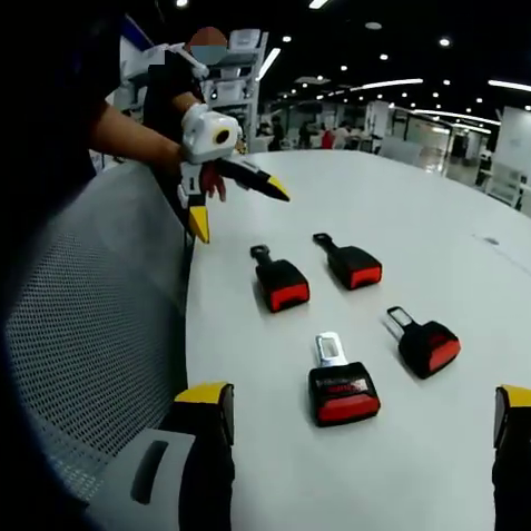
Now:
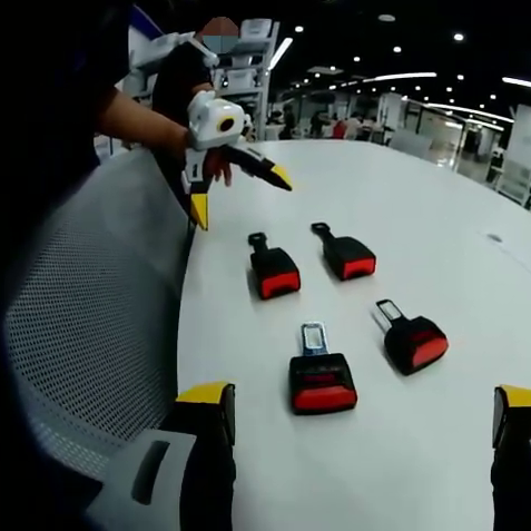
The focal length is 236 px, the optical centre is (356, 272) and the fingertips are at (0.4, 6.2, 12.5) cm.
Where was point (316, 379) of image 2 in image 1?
[338, 389]
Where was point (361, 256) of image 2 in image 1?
[367, 265]
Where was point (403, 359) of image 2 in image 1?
[419, 363]
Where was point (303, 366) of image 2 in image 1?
[323, 377]
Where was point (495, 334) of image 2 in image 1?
[501, 335]
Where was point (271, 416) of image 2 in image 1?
[292, 428]
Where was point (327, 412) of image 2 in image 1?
[351, 421]
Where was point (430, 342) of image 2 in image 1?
[443, 346]
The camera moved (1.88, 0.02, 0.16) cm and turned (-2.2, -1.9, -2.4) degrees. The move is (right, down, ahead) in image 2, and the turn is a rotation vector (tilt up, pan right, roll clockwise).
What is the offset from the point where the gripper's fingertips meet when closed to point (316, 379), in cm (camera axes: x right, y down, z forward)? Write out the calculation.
In image 1: (338, 389)
Lens distortion: large, but it mostly cancels out here
Corrected for the turn = (338, 389) rotated by (2.2, 1.9, 2.4) degrees = (342, 377)
Disparity in x = 342 - 316 = 26 px
Pixels from centre = 342 - 356 = -14 px
Depth = (focal length * move right - pixels from centre * move ahead) / disparity = (236 * 1.88 - (-14) * 0.16) / 26 = (443.68 - (-2.24)) / 26 = 445.92 / 26 = 17.2 cm
Right of the camera: about -3.1 cm
Down from the camera: about 8.5 cm
Offset = (right, down, depth) - fingertips = (-3.1, 8.5, 17.2) - (0.4, 6.2, 12.5) = (-3.5, 2.3, 4.7) cm
Is that point where the fingertips would close? no
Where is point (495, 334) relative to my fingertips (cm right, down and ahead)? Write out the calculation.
In image 1: (501, 335)
Lens distortion: too large to triangulate
Depth: about 25.5 cm
Right of the camera: about 17.7 cm
Down from the camera: about 7.9 cm
Offset = (right, down, depth) - fingertips = (17.7, 7.9, 25.5) - (0.4, 6.2, 12.5) = (17.3, 1.7, 13.0) cm
Is that point where the fingertips would close? no
